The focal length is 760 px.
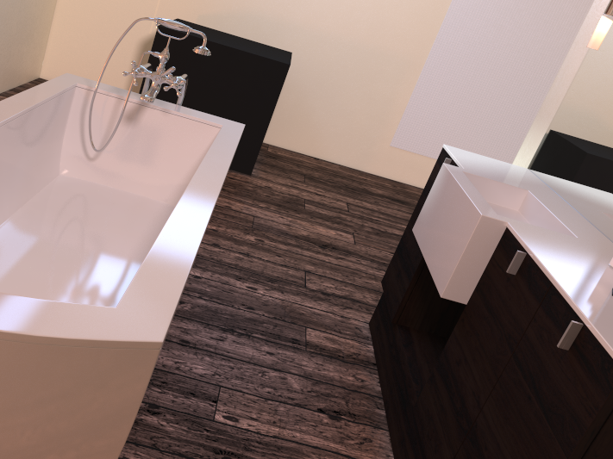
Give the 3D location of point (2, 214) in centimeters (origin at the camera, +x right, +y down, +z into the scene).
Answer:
(-101, -5, 249)

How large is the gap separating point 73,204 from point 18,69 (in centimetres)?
300

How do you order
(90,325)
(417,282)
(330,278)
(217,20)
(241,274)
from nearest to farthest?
(90,325), (417,282), (241,274), (330,278), (217,20)

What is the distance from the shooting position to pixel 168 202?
317 cm

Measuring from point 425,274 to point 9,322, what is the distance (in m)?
1.87

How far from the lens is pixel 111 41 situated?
5877mm

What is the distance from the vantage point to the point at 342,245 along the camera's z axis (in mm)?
4306

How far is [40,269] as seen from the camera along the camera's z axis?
2.27 meters

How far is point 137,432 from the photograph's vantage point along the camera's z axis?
218 centimetres

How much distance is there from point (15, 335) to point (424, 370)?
171 centimetres

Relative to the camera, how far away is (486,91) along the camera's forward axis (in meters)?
6.03

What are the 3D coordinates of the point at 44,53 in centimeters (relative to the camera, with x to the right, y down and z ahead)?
(-205, -138, 589)

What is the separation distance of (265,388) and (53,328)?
1432 millimetres

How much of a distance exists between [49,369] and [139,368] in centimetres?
16

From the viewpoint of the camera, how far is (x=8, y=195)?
254 centimetres

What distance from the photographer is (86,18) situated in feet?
19.1

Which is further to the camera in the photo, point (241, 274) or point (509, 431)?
point (241, 274)

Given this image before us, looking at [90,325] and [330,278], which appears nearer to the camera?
[90,325]

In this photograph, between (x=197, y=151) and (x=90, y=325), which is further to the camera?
(x=197, y=151)

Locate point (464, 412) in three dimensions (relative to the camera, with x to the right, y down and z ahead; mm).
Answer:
(406, 472, 1991)

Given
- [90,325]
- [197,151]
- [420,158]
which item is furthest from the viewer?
[420,158]

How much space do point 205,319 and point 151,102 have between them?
33.8 inches

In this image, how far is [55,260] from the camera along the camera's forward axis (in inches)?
92.8
